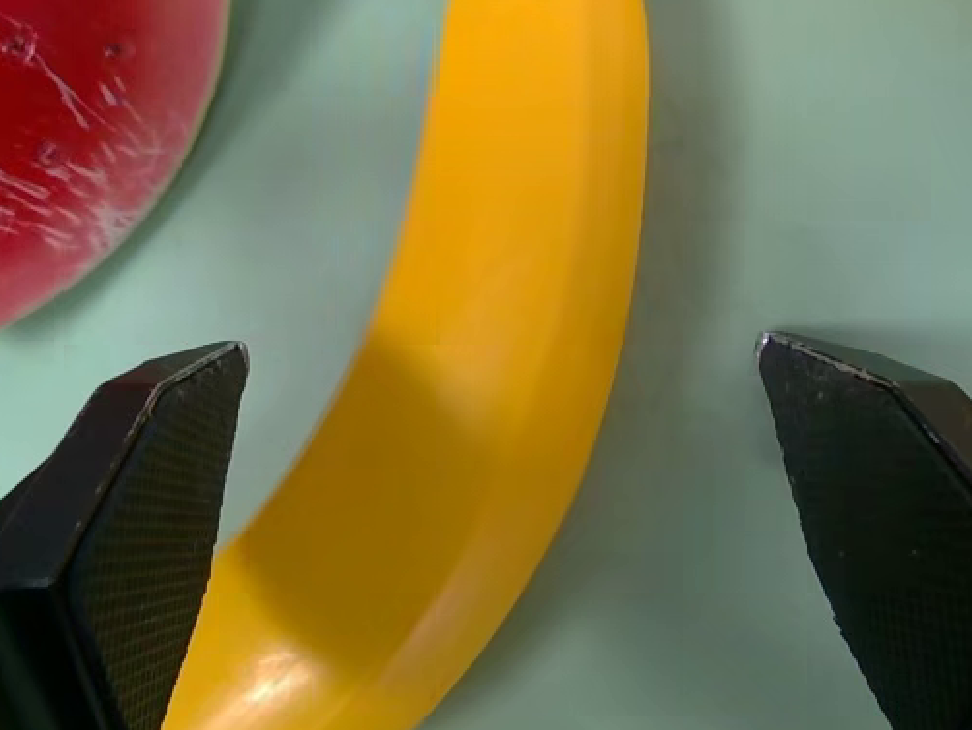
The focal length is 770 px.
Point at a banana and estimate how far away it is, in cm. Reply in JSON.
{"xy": [368, 641], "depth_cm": 9.4}
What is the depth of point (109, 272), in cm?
15.7
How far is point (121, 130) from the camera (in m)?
0.131
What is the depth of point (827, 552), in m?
0.083
